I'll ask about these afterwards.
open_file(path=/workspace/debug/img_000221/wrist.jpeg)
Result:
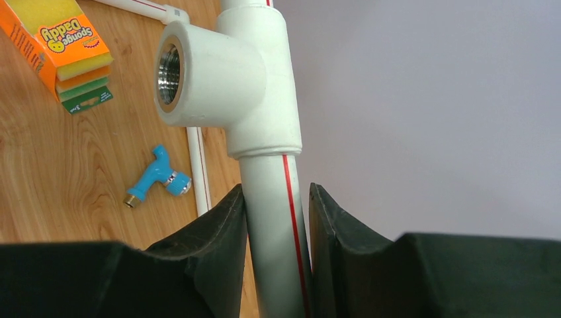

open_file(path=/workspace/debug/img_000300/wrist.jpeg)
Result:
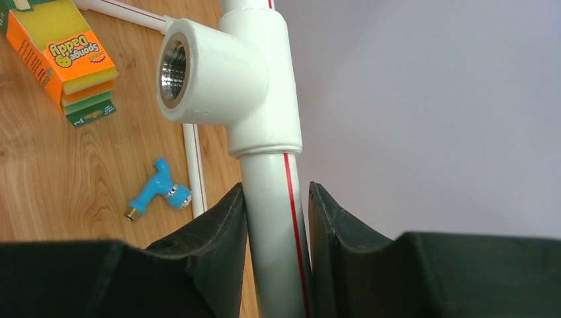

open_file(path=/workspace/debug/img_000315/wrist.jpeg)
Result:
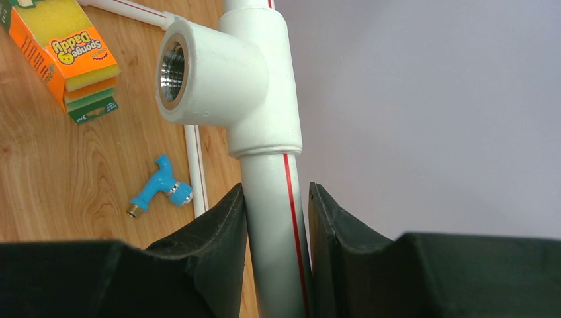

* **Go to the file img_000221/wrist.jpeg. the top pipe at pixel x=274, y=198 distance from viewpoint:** 11.3cm
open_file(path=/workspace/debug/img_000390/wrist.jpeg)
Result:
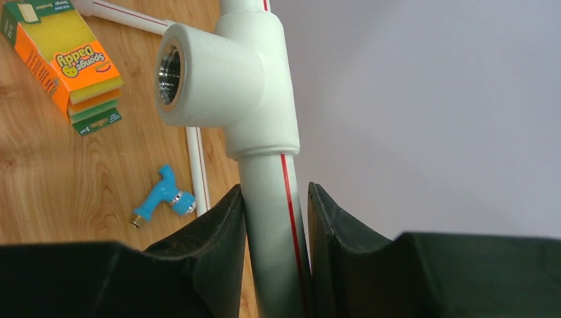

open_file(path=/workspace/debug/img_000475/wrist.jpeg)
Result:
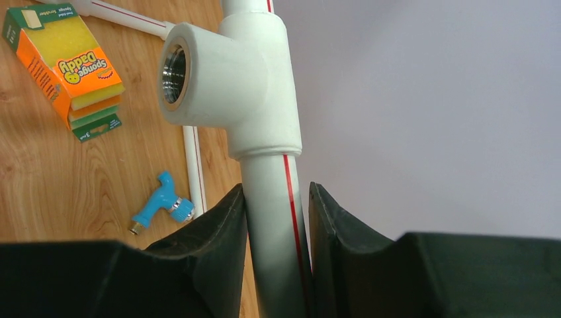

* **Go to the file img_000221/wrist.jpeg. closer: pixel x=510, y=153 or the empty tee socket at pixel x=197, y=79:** the empty tee socket at pixel x=197, y=79
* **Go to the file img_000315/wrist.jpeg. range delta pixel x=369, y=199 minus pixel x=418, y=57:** 9.4cm
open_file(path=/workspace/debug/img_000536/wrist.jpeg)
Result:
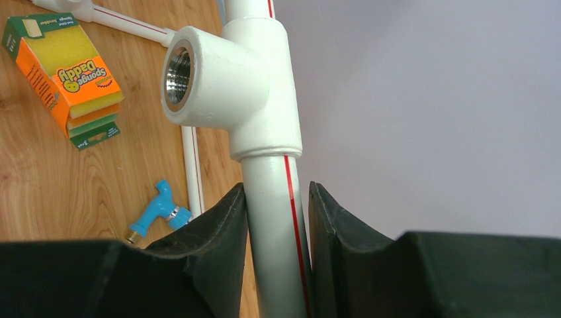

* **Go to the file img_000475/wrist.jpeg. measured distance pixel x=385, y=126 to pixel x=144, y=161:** 41.7cm
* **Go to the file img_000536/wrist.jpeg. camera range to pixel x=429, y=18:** 43.7cm
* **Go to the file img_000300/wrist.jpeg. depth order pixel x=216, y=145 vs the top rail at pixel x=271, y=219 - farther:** pixel x=216, y=145
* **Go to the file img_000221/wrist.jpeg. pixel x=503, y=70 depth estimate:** 38.0cm
